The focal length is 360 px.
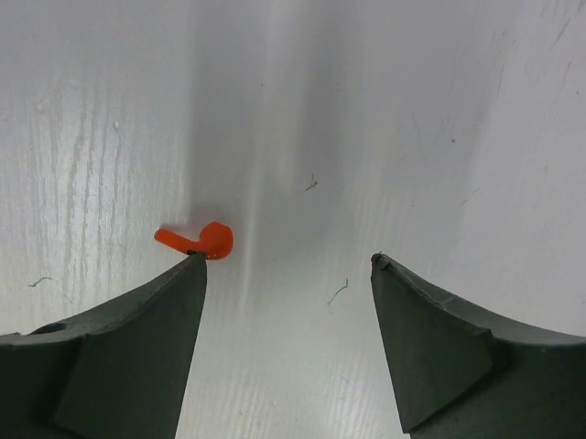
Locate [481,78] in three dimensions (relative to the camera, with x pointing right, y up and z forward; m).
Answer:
(0.087, 0.066, 0.163)

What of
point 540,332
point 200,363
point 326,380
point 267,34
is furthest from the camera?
point 326,380

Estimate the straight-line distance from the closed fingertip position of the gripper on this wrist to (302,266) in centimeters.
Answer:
2.7

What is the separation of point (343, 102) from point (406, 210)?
0.062 meters

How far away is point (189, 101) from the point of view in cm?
14.1

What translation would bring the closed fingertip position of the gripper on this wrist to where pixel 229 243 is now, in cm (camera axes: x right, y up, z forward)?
(-2.7, 0.6, 1.3)

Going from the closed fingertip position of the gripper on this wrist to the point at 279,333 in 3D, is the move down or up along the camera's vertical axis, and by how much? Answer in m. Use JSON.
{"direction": "down", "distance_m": 0.042}

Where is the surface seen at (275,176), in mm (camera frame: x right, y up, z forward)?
(-8, 19, 158)

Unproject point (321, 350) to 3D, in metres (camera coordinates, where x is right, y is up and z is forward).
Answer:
(0.016, -0.071, 0.194)

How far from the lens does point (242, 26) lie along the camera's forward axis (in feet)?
0.448

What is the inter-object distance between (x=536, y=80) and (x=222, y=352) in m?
0.203

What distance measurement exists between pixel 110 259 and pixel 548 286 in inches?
9.56

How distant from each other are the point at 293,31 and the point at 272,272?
105mm

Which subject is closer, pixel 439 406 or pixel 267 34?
pixel 439 406

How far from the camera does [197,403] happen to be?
0.189 meters

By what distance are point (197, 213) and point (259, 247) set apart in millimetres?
32

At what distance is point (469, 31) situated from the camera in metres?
0.155

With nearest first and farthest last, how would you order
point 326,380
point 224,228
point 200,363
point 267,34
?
point 267,34 < point 224,228 < point 200,363 < point 326,380

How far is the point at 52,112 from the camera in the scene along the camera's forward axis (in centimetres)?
13.3

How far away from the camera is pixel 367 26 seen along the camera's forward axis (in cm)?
14.6

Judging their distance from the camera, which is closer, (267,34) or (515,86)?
(267,34)

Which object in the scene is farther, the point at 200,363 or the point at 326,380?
the point at 326,380

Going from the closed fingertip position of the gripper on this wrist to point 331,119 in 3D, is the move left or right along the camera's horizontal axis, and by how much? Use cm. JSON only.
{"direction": "right", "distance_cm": 1.9}

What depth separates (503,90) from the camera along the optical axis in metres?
0.167

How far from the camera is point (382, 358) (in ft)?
0.673

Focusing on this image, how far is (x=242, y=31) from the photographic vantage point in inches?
5.40

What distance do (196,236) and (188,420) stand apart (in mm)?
106
